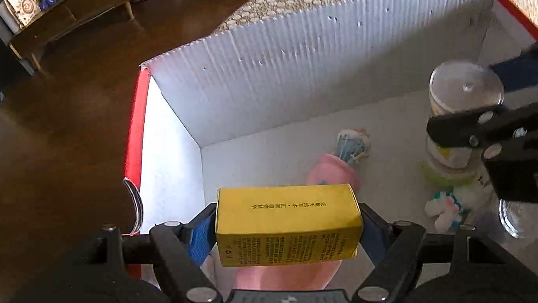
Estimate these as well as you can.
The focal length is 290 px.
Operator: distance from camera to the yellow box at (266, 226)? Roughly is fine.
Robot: 5 in
